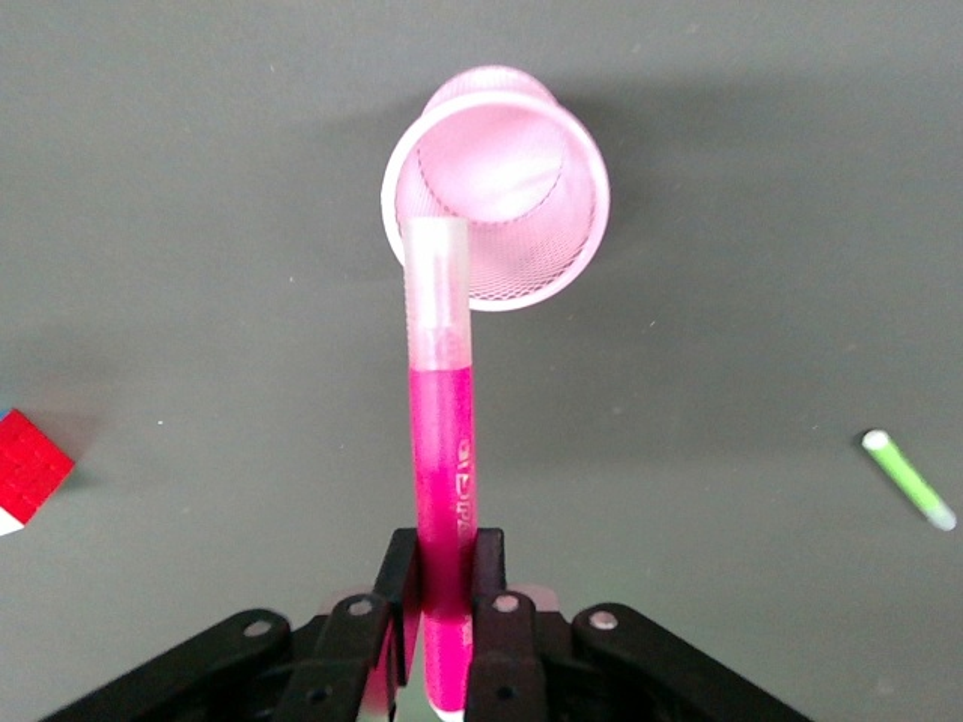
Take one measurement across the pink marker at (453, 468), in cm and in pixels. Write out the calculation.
Physical size: about 1.4 cm
Edge pixels: (415, 470), (475, 467)
Size in the image = sqrt((475 - 415)^2 + (470 - 467)^2) = 60 px
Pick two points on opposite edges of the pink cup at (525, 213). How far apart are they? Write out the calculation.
Physical size: about 8.8 cm
Edge pixels: (411, 127), (587, 261)
Size in the image = sqrt((587 - 411)^2 + (261 - 127)^2) = 221 px
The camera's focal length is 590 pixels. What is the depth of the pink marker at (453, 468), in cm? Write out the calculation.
Distance from the camera = focal length * physical size / size in the image = 590 * 1.4 / 60 = 13.8 cm
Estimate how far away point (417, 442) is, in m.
0.140
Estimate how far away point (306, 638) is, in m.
0.115
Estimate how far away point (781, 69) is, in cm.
29.5
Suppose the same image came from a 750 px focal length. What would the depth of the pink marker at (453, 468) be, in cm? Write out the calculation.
Distance from the camera = focal length * physical size / size in the image = 750 * 1.4 / 60 = 17.5 cm
